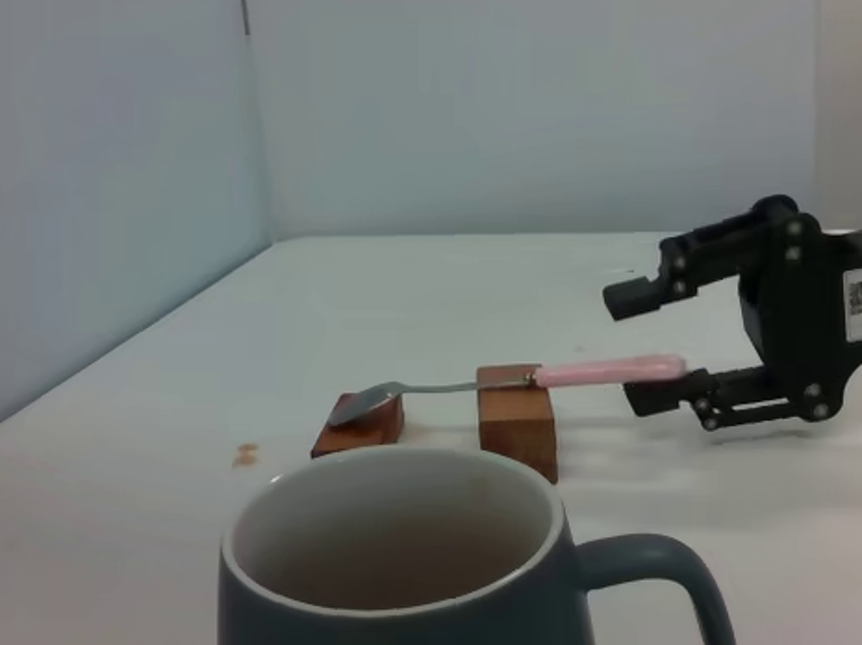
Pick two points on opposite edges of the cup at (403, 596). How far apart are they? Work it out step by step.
Actual size: about 11.8 cm
Endpoints: (219, 596), (722, 596)
Size in pixels = 722 - 219 = 503 px
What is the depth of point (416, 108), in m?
0.88
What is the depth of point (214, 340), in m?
0.72
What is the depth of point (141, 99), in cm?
76.1
